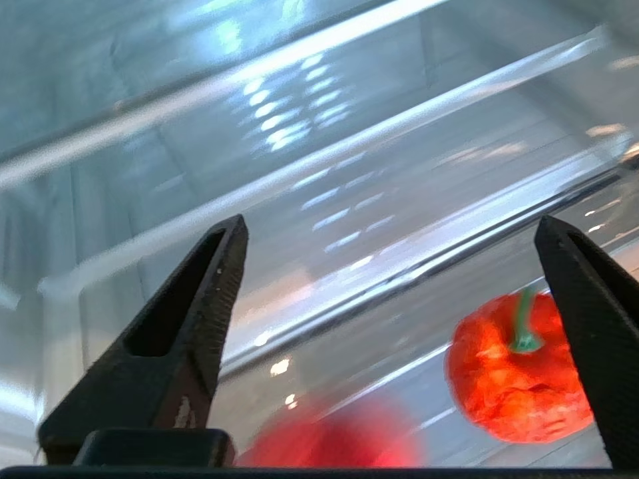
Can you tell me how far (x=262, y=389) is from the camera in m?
0.32

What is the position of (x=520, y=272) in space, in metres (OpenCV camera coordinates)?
(0.158, 0.026, 0.323)

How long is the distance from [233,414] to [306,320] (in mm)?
83

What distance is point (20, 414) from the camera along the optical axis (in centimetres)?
29.1

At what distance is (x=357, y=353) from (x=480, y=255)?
0.418 feet

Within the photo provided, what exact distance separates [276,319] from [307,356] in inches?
1.49

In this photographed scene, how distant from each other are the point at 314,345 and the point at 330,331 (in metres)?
0.02

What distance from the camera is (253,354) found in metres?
0.33

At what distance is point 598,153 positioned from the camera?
327 millimetres

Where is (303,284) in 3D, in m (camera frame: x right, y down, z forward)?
(-0.011, 0.032, 0.310)

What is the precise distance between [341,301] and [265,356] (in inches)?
2.82

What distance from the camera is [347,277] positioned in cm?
31.6

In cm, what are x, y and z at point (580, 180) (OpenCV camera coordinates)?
(21.7, -4.9, 33.8)

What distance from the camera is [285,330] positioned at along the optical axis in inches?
13.08

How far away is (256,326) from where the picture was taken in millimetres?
319

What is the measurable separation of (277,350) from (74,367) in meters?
0.14

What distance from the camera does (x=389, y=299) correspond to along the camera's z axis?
0.34m

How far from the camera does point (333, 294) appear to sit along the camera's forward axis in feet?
1.06
